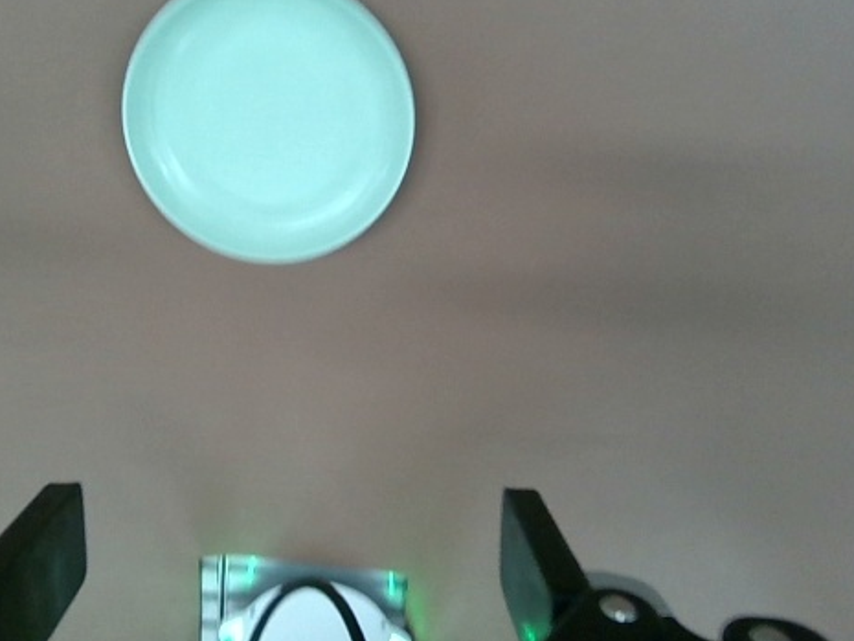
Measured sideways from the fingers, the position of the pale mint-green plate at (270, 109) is 1.5 in left.
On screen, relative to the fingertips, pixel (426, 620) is lower.
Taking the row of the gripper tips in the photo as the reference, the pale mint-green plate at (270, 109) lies above it.
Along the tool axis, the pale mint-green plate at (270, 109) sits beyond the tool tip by 13.8 in.
